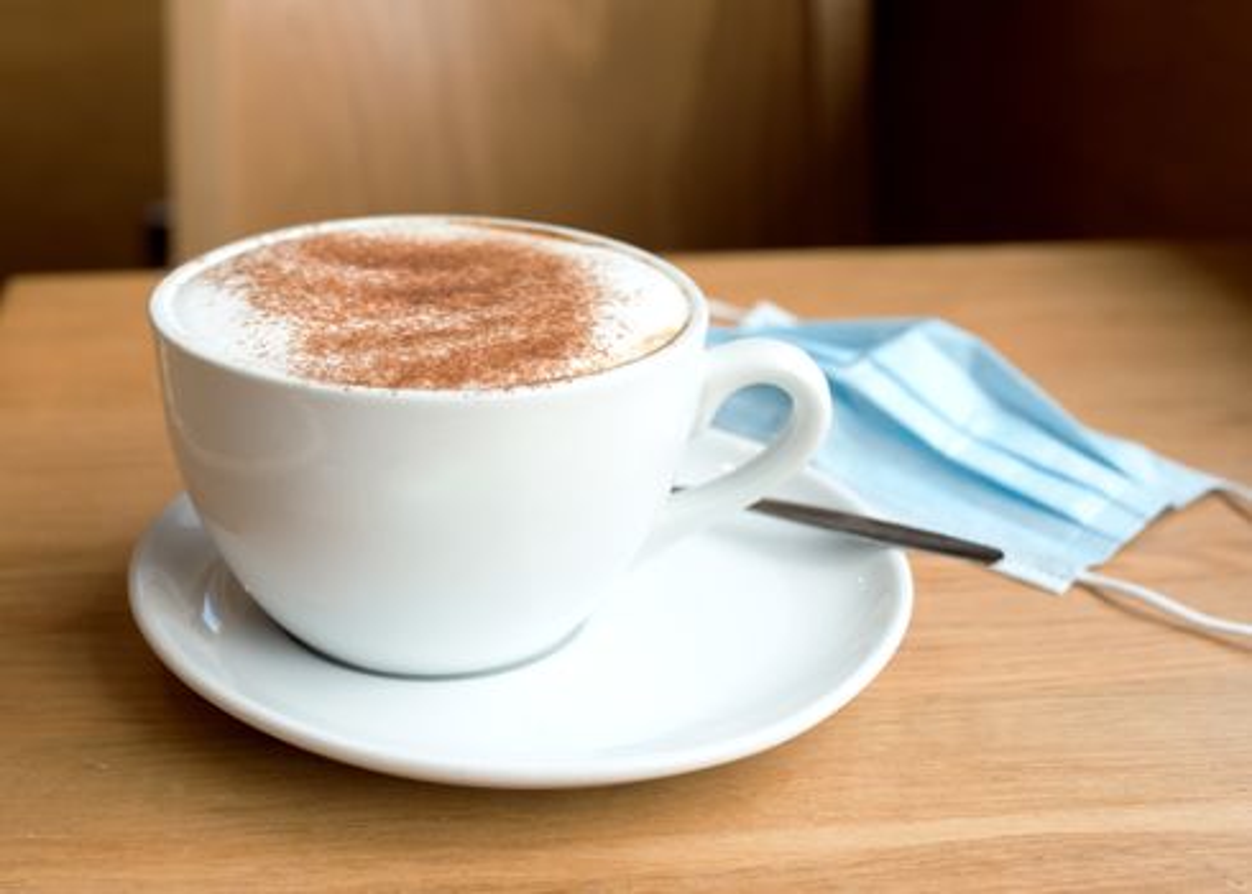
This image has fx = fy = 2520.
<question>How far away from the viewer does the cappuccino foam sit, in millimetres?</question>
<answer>488 mm</answer>
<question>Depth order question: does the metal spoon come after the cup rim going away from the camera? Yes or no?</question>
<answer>Yes</answer>
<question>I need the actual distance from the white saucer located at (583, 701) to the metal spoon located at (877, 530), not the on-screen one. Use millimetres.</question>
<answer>89 mm</answer>
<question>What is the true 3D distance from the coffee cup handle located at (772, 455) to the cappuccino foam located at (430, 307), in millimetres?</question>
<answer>76 mm</answer>
